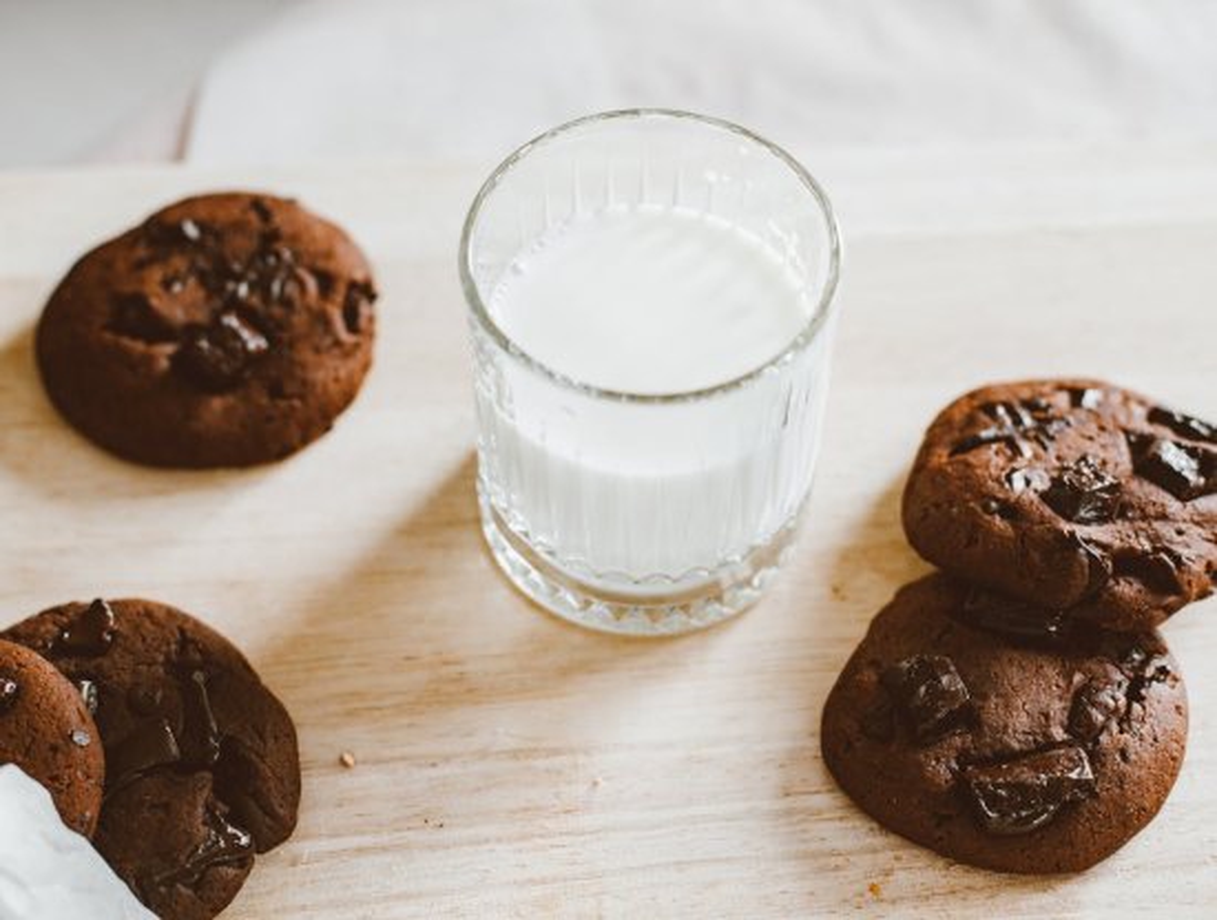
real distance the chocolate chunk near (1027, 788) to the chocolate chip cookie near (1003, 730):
1.5 centimeters.
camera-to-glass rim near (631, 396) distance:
54.2 centimeters.
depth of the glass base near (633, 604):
60.9 centimeters.
